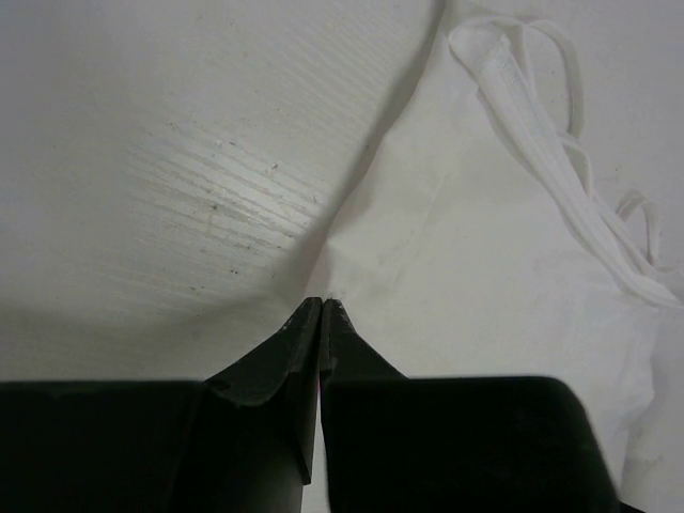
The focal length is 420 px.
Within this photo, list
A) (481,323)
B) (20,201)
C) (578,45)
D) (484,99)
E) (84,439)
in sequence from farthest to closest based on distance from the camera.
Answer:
(578,45) → (481,323) → (484,99) → (20,201) → (84,439)

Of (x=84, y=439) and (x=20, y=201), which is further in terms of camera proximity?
(x=20, y=201)

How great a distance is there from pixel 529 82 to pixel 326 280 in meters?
0.16

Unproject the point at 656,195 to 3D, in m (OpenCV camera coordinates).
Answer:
(0.271, -0.057, 0.346)

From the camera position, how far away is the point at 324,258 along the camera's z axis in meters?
0.17

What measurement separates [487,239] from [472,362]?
0.07m

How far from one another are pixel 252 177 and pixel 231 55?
0.141ft

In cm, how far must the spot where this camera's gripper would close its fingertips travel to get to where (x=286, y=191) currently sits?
4.8

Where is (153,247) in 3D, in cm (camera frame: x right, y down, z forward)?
(-6.0, -0.5, 13.8)

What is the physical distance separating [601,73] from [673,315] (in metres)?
0.25

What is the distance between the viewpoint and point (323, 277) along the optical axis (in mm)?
173

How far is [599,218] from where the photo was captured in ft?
0.92

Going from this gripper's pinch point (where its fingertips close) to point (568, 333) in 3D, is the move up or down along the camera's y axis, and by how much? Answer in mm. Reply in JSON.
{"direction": "down", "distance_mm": 32}

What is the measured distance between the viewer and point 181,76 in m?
0.14

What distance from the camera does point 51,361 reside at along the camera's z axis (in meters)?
0.12

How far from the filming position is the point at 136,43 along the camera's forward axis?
0.13m

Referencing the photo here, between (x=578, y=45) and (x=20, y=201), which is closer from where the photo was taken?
(x=20, y=201)

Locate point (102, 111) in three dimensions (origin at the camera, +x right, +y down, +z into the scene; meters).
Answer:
(-0.071, -0.046, 0.126)

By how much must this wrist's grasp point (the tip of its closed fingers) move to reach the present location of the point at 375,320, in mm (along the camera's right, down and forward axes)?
(24, 10, 41)

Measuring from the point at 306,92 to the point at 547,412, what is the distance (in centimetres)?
15.4

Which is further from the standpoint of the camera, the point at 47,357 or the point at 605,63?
the point at 605,63

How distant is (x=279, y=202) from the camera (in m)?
0.16

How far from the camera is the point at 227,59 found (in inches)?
5.69

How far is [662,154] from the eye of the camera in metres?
0.34

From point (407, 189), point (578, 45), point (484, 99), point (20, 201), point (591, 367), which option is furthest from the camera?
point (591, 367)

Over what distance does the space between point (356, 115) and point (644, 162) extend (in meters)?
0.28

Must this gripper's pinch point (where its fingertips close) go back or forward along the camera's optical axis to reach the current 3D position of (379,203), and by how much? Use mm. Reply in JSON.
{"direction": "forward", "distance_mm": 33}
